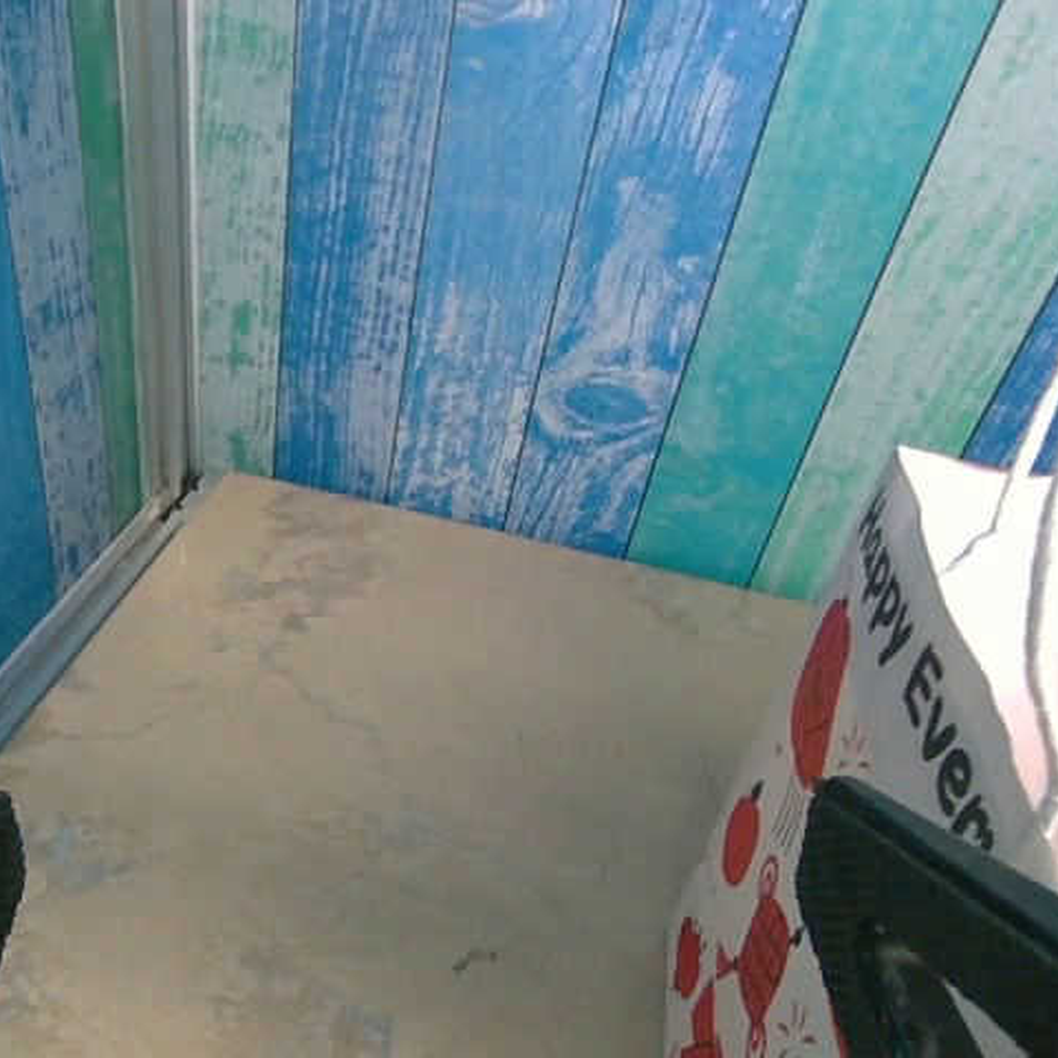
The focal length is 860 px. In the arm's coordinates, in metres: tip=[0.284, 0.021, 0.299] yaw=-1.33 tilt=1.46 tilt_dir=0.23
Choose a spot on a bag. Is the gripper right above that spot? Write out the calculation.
Bag: pixel (951, 684)
Where the gripper would land: below the picture
Error right in the picture ≈ 0.122 m
Error up in the picture ≈ 0.074 m
Picture right, in the arm's axes = (cos(yaw), sin(yaw)) = (cos(-1.33), sin(-1.33)) = (0.238, -0.971)
Picture up, in the arm's axes = (-sin(yaw), cos(yaw)) = (0.971, 0.238)
Move = error right * picture right + error up * picture up = 0.122 * (0.238, -0.971) + 0.074 * (0.971, 0.238) = (0.101, -0.101) m
New position = tip + move = (0.284, 0.021) + (0.101, -0.101) = (0.385, -0.080) m
Distance to move = sqrt(0.101^2 + (-0.101)^2) = 0.143 m
Lined up (within 0.02 m)? 0.143 >= 0.02, so no
